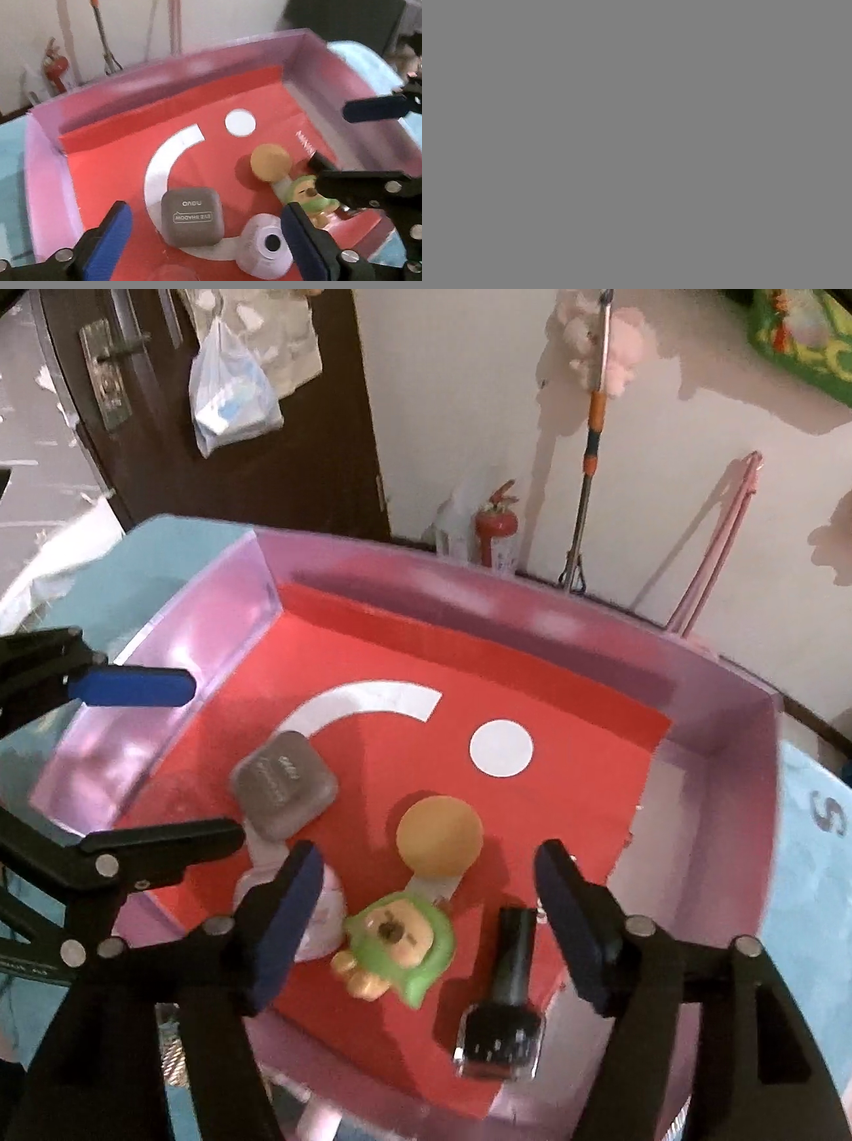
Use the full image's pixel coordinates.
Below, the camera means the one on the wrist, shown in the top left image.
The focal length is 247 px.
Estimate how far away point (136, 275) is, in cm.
16.3
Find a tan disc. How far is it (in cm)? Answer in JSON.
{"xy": [269, 163], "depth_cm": 20.9}
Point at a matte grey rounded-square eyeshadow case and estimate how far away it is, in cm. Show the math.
Location: (191, 222)
Endpoints: (161, 219), (222, 216)
Size in pixels = √((222 − 161)² + (219 − 216)²) = 61 px
Physical size ≈ 4.7 cm
Distance = focal length × physical size ÷ size in pixels = 247 × 4.7 ÷ 61 = 19.0 cm
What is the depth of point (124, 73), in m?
0.19
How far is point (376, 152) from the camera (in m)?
0.23
